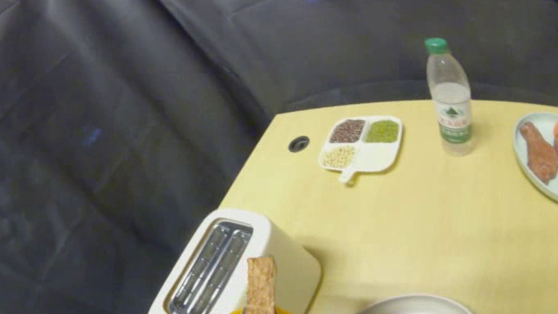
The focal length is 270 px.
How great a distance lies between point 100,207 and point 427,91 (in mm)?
916

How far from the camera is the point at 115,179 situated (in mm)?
634

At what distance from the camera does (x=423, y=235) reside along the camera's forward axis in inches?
12.60

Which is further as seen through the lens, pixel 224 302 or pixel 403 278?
pixel 403 278

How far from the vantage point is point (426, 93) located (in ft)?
1.938

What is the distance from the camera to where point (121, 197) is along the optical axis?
2.103ft

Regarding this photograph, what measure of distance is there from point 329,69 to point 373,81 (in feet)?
0.390

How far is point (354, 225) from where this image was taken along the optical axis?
1.278 ft

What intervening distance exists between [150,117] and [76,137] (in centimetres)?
22.4

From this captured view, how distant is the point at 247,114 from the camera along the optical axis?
0.884 metres

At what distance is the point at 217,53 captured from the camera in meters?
0.763

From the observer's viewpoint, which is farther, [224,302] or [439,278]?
[439,278]

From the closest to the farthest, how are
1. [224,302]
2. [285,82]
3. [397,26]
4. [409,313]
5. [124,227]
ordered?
[224,302], [409,313], [397,26], [124,227], [285,82]

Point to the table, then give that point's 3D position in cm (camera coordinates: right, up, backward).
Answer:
(468, 231), at (26.5, -9.9, -28.9)

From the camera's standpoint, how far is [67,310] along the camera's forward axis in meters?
0.470

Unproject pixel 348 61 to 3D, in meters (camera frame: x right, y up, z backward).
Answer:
(0.175, 0.285, -0.632)

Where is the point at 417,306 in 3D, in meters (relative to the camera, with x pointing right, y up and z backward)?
(0.166, -0.184, -0.231)

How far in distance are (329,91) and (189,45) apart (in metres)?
0.458
